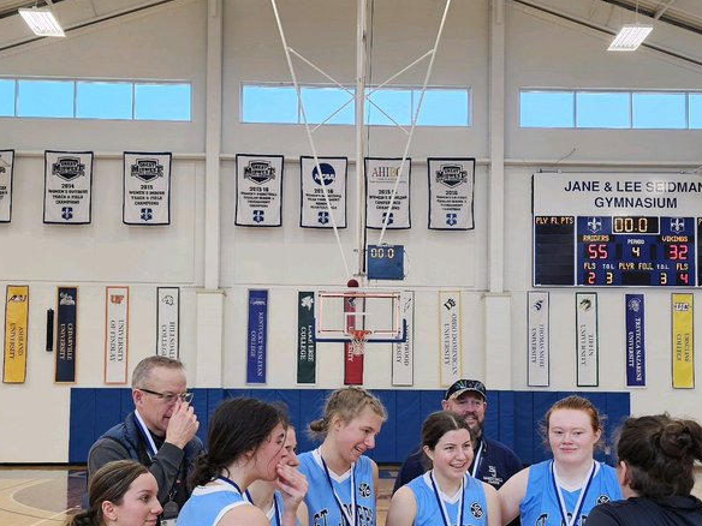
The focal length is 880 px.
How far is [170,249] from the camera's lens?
17.4 m

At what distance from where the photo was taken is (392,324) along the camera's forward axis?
17.0 m

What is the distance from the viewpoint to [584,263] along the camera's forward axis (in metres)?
17.2

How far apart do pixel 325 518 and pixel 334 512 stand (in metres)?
0.04

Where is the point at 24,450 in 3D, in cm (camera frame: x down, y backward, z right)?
(362, -1677, -625)

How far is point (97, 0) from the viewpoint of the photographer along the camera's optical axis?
57.9 ft

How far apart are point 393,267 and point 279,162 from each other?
2.99 meters

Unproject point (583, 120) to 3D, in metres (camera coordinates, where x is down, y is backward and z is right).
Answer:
(-2.79, -17.78, 4.62)

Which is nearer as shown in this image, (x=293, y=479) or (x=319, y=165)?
(x=293, y=479)

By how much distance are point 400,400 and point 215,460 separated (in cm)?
1490

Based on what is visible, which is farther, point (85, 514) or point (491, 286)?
point (491, 286)

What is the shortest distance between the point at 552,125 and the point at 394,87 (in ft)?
10.5

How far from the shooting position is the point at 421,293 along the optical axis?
17245mm

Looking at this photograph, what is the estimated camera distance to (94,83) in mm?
17765

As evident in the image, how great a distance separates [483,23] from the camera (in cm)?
1799

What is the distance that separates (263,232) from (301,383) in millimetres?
3043

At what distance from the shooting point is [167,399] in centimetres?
286

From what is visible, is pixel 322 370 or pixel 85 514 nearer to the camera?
pixel 85 514

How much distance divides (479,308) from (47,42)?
980 cm

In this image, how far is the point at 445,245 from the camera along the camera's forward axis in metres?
17.4

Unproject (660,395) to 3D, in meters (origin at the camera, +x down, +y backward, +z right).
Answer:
(2.60, -16.88, 6.06)
